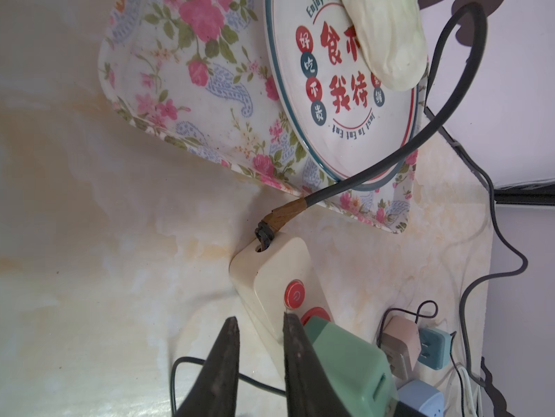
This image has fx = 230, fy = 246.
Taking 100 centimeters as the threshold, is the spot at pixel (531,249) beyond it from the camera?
No.
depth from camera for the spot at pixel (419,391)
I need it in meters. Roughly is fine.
Close to 0.31 meters.
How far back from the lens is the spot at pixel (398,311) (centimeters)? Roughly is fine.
31 centimeters, roughly.
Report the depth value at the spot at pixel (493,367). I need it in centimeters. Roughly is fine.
Around 61 centimeters.
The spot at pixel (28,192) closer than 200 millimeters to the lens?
Yes.
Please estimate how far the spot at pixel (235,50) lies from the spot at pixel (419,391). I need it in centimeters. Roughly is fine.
Roughly 40 centimeters in a straight line.
